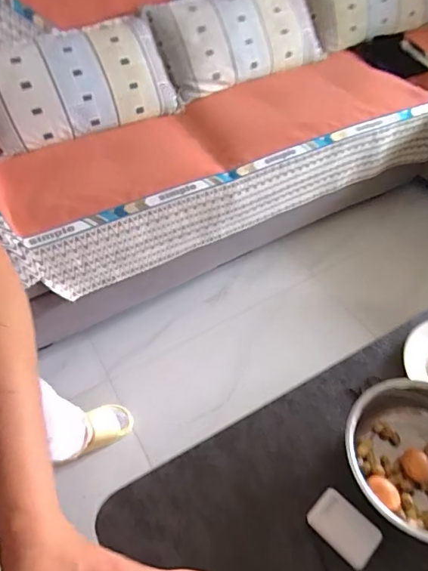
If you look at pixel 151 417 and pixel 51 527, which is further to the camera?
pixel 151 417

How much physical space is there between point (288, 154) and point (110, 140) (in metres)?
0.57

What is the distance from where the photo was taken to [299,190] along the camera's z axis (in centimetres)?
153.9

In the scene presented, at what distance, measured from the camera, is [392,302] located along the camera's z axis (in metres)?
1.58

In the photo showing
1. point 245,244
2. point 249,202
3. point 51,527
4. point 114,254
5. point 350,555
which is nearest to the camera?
point 51,527

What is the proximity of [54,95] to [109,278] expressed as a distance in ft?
1.85

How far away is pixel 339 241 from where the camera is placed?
1.78 metres

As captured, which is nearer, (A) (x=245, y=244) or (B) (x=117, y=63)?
(B) (x=117, y=63)

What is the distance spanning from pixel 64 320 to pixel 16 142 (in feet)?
1.79

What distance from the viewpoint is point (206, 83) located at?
1.50m

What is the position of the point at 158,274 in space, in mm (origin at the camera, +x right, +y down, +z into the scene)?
(-174, -34, 1416)

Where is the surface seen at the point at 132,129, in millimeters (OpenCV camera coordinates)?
(-256, -494, 1429)

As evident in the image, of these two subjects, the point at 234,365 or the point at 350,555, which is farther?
the point at 234,365

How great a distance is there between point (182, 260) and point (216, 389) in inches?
16.37

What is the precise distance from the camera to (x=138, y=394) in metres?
1.34

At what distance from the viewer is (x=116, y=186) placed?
4.455 feet

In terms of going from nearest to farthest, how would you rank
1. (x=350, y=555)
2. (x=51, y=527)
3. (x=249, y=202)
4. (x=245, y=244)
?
1. (x=51, y=527)
2. (x=350, y=555)
3. (x=249, y=202)
4. (x=245, y=244)

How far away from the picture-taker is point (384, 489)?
2.176ft

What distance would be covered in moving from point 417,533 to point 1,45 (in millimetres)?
1553

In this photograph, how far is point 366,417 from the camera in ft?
2.55

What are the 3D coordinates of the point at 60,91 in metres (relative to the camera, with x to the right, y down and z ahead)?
(-0.456, -0.579, 1.356)

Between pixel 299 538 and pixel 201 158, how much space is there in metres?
1.05

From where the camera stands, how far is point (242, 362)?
1410 mm
